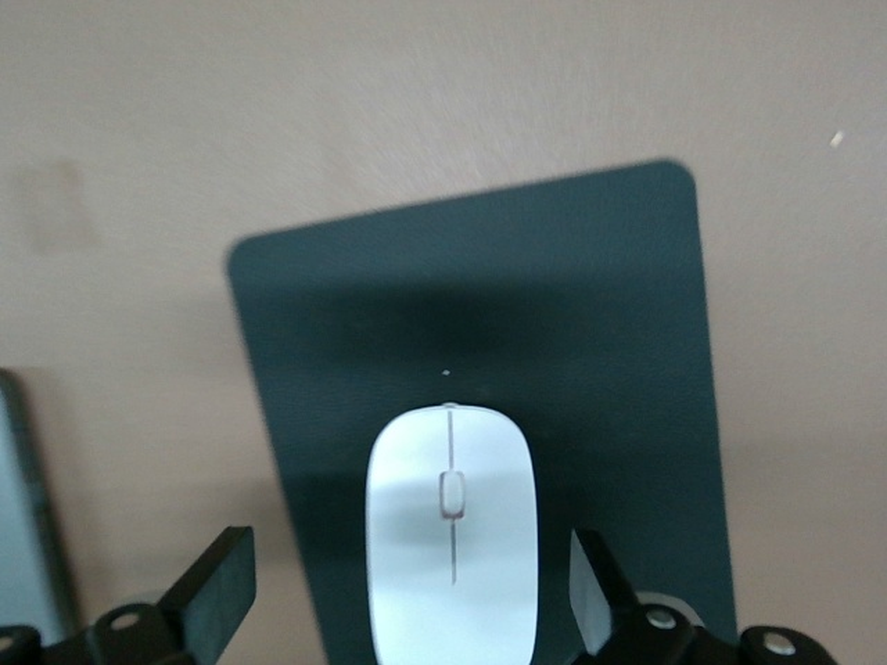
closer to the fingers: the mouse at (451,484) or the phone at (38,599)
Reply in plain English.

The mouse is the nearer one.

